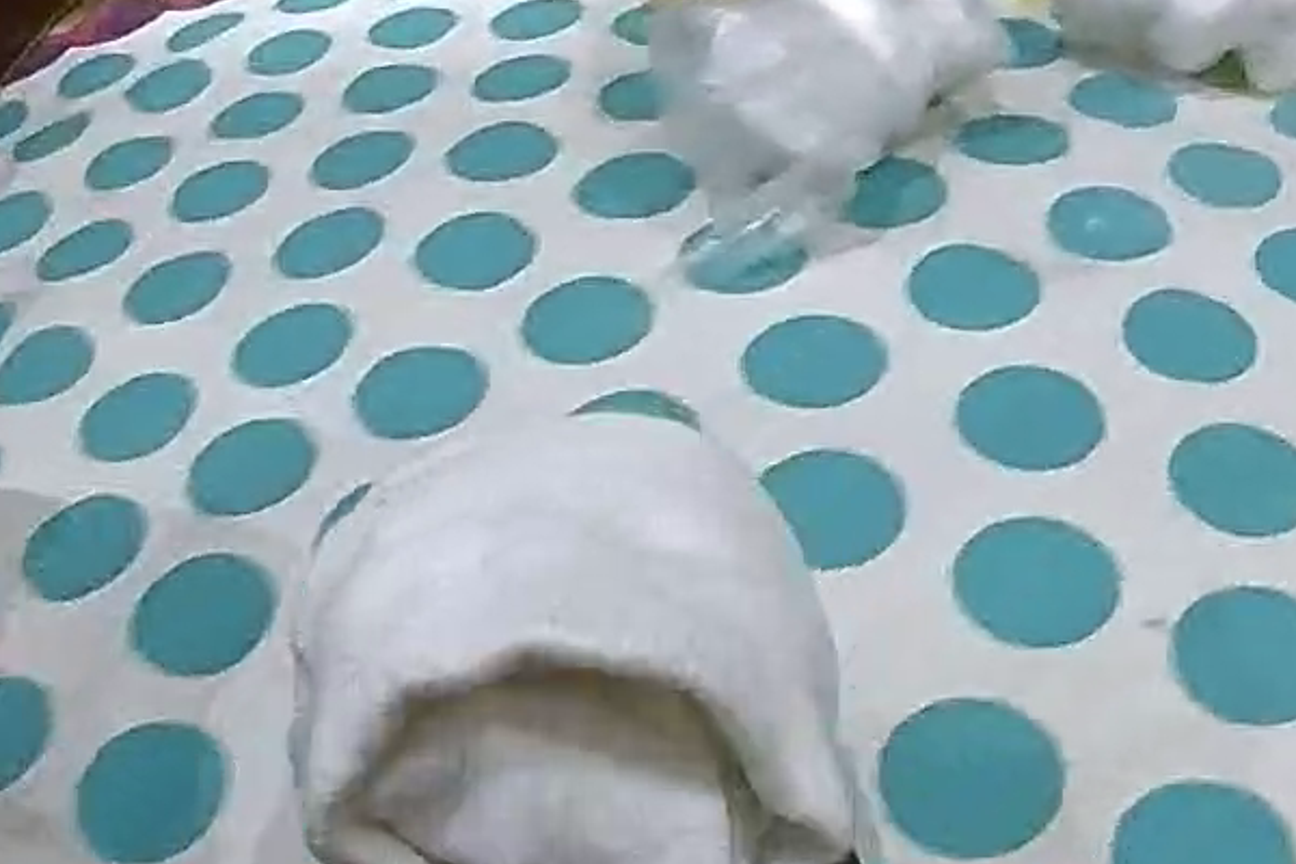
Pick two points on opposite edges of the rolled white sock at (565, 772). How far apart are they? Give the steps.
Actual size: about 4.4 cm
Endpoints: (301, 813), (839, 731)
Size in the image = sqrt((839 - 301)^2 + (813 - 731)^2) = 544 px
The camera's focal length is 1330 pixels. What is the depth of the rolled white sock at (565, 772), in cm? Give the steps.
Depth = focal length * actual size / size in the image = 1330 * 4.4 / 544 = 10.8 cm
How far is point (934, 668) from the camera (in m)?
0.18
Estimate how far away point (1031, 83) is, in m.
0.28
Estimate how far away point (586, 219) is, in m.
0.27
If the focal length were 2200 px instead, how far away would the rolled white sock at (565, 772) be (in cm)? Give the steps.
Depth = focal length * actual size / size in the image = 2200 * 4.4 / 544 = 17.8 cm
